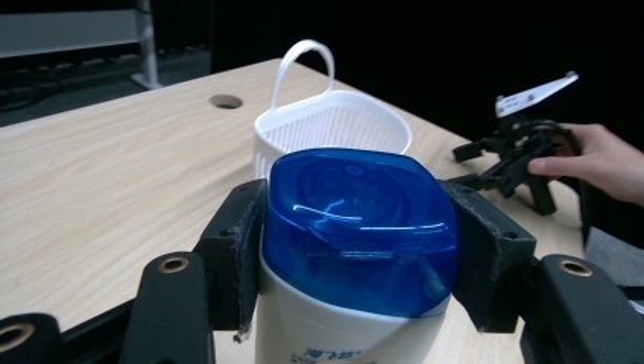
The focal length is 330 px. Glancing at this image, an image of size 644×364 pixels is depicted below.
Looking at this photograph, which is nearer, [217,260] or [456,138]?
[217,260]

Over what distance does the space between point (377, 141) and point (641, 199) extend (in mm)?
291

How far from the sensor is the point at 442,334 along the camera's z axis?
276 mm

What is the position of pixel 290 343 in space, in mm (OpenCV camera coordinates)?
(-8, 40, 81)

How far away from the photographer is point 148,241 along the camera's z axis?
282 mm

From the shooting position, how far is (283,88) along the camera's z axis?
0.576 meters

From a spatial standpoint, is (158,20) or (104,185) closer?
(104,185)

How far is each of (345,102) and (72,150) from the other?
0.972 ft

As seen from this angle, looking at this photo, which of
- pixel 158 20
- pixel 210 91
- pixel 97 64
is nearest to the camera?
pixel 210 91

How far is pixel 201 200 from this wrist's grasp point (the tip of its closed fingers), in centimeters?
25.4

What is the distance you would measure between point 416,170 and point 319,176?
0.029 metres

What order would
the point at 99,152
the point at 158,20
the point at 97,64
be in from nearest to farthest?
the point at 99,152 → the point at 97,64 → the point at 158,20

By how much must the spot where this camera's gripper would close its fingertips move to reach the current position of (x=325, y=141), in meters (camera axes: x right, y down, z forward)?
(-0.006, -0.054, 0.264)

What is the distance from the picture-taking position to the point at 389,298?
0.245 ft

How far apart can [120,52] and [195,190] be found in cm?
208.1

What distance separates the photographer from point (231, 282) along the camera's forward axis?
0.235ft

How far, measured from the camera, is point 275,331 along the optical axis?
84 mm

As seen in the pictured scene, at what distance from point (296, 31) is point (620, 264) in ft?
5.922

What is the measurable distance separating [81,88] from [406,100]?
1.579 meters

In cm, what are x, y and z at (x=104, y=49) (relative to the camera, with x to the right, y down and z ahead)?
(-124.0, -75.7, 185.8)

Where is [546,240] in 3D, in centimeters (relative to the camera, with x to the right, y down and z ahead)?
(27.9, 7.3, 40.8)

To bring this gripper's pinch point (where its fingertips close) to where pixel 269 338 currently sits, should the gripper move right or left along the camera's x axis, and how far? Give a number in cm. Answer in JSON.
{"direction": "left", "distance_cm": 2.3}

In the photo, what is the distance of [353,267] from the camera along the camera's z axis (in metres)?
0.072

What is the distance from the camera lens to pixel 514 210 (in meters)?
0.443

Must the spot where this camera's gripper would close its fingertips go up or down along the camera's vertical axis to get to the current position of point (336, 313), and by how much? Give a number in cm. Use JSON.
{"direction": "down", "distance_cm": 2.2}

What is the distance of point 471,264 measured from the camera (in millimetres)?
81

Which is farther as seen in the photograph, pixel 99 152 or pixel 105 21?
pixel 105 21
